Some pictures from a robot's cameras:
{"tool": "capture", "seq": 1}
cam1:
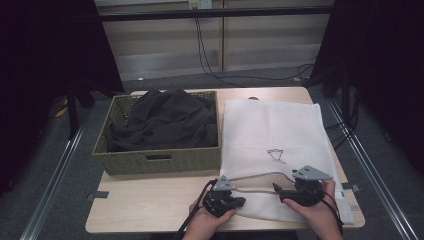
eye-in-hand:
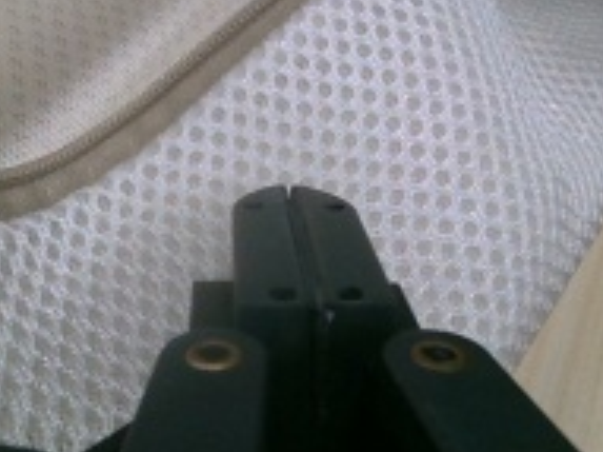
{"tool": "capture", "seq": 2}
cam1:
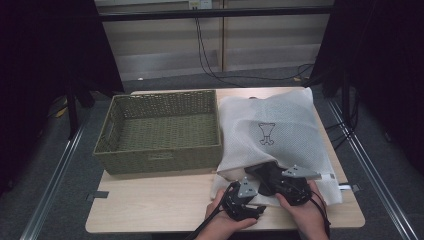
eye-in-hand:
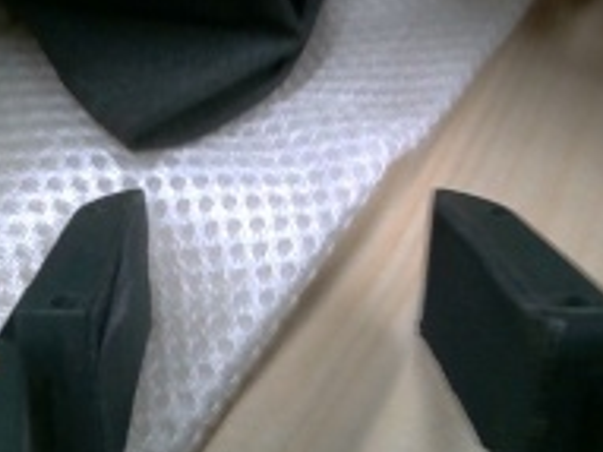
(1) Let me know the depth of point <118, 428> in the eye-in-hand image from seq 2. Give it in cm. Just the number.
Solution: 7.7
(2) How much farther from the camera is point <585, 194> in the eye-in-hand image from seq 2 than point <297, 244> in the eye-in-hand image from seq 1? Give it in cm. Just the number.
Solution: 6.2
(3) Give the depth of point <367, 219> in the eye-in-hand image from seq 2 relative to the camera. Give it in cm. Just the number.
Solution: 14.2
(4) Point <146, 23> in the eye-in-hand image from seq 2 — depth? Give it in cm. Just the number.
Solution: 14.4
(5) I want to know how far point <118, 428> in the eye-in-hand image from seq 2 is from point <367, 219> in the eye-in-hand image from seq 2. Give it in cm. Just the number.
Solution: 7.7
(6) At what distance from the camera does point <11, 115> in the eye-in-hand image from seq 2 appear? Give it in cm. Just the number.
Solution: 13.5
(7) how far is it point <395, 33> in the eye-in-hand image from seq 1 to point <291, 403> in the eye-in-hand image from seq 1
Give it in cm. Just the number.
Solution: 9.6
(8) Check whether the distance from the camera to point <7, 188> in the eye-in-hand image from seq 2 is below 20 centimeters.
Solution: yes
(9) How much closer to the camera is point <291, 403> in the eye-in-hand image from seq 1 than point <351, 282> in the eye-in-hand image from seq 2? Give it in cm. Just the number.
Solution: 5.7
